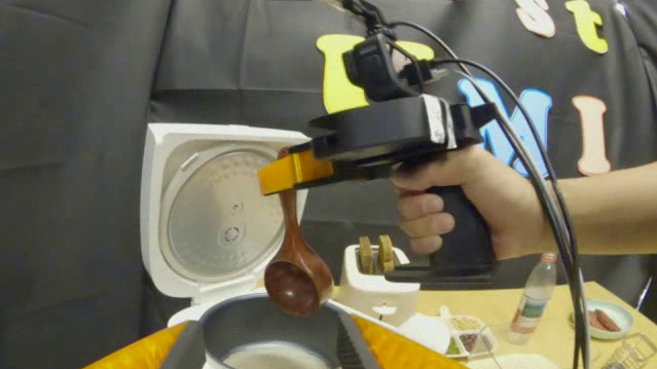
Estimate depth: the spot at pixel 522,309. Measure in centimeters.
57.8cm
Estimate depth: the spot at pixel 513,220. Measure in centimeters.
19.3cm
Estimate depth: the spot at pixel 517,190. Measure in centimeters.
19.0cm
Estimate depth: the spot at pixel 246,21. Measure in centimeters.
92.9cm
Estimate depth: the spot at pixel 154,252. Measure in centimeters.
34.0cm
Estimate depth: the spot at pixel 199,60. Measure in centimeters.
92.9cm
